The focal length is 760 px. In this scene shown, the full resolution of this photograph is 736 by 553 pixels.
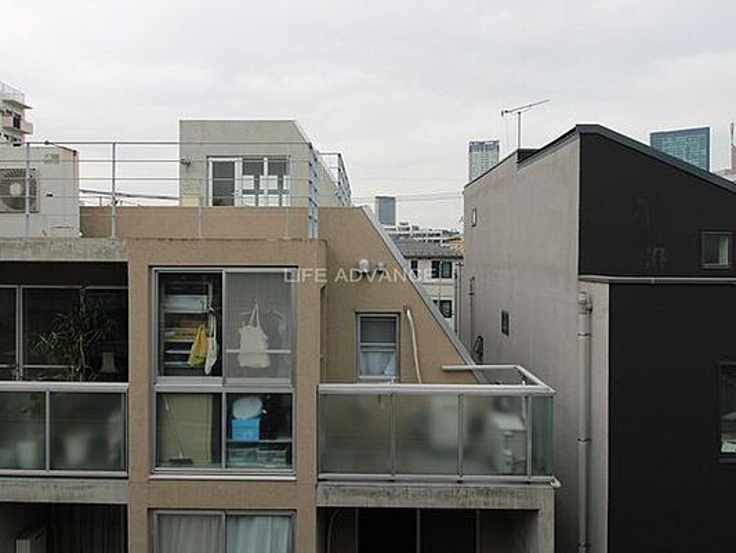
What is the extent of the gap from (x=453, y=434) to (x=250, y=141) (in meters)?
6.78

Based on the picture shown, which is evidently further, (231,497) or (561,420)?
(561,420)

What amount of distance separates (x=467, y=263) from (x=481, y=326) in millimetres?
2702

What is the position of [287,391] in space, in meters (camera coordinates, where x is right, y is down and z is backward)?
(-0.87, 1.25, -8.19)

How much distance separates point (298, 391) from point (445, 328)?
7.88 feet

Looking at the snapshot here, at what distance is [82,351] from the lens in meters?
9.29

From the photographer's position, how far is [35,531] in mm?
9233

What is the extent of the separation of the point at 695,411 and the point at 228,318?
532 cm

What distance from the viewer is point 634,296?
866 centimetres

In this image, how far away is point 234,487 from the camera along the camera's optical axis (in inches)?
324

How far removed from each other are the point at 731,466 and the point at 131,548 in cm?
670

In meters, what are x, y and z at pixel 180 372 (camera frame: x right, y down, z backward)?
(-2.05, 1.05, -8.25)

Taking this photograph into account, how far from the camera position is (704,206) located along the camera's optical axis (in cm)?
932

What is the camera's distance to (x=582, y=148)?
953 centimetres

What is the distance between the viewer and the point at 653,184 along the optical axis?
9411mm

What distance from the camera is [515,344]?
44.2ft

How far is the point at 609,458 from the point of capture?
8732 mm

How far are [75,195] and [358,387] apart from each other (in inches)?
173

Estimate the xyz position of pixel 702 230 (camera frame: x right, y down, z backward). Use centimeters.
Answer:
(410, -57, -935)

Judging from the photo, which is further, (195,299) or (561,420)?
(561,420)
